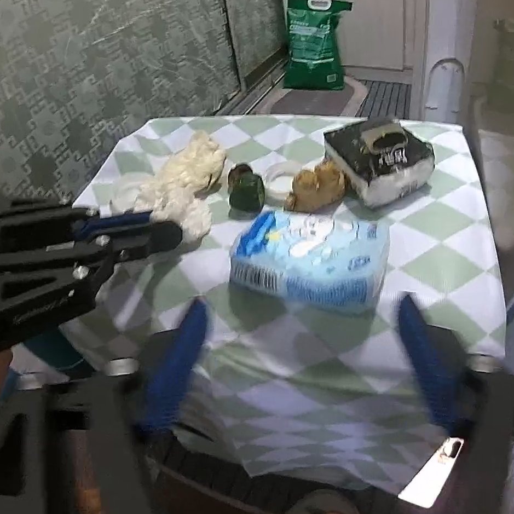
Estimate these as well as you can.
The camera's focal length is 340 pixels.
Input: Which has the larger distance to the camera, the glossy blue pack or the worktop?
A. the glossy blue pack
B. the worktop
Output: B
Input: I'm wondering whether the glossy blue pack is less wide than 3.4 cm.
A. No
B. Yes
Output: A
